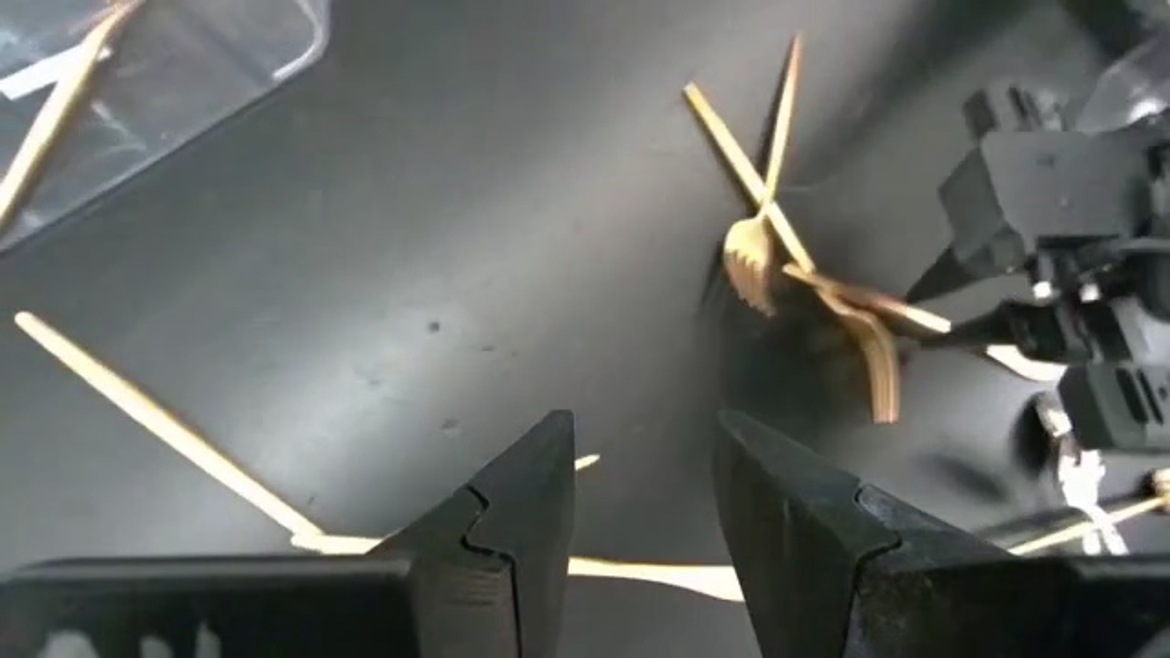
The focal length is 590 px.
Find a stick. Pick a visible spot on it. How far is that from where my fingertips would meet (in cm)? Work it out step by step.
Where the fingertips would meet: pixel (646, 438), depth ≈ 11.0 cm
Stick: pixel (152, 417), depth ≈ 22.3 cm
Forward = object depth − fingertip depth = 22.3 − 11.0 = 11.3 cm
Right of the fingertips ≈ -17.7 cm
Down from the fingertips ≈ 1.3 cm
Total distance = √(forward² + right² + down²) = √(11.3² + (-17.7)² + 1.3²) = 21.0 cm
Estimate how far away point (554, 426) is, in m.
0.10
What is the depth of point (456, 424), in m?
0.26
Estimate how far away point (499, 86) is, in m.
0.31
